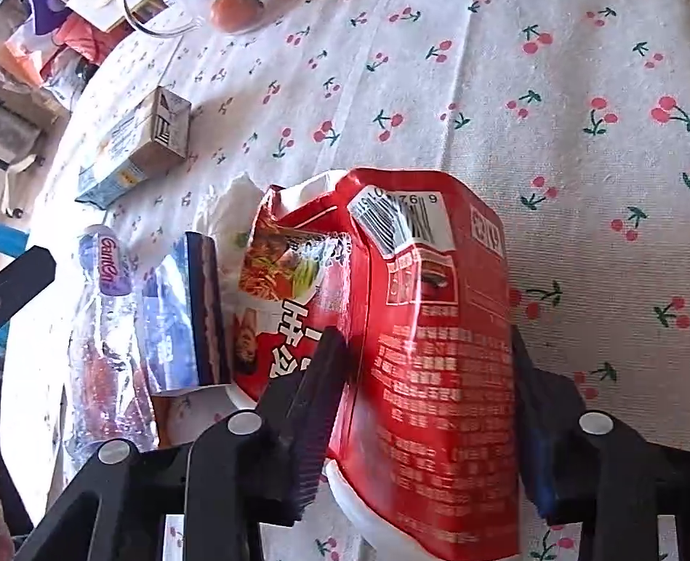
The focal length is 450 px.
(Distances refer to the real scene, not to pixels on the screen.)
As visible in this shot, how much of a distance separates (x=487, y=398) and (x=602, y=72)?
0.140 m

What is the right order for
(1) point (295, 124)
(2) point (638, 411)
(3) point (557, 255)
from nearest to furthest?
1. (2) point (638, 411)
2. (3) point (557, 255)
3. (1) point (295, 124)

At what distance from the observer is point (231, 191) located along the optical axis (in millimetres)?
206

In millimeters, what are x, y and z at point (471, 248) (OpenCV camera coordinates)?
(28, -7, 97)

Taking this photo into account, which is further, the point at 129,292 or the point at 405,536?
the point at 129,292

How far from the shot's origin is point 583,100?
5.68 inches

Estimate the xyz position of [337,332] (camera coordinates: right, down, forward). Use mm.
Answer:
(-2, 13, 114)

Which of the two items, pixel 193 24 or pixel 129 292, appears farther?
pixel 193 24

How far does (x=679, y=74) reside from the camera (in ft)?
0.406

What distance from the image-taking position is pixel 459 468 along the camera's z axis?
0.082 metres

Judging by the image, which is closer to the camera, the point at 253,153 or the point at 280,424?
the point at 280,424

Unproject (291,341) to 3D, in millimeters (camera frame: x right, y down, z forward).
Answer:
(-17, 19, 142)

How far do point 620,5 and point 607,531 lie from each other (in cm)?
20.2

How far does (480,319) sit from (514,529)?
1.87 inches

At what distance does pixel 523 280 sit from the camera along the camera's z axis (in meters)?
0.143

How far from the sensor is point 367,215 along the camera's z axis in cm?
10.6

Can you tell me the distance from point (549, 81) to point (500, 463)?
5.72 inches

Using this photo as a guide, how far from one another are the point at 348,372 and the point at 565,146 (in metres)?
0.112

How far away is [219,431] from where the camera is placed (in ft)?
0.267

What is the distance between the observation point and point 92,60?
139.5cm

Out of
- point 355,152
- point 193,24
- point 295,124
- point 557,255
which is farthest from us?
point 193,24

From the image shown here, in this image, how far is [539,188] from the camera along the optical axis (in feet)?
0.481

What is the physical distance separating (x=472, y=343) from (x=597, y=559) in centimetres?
5.1
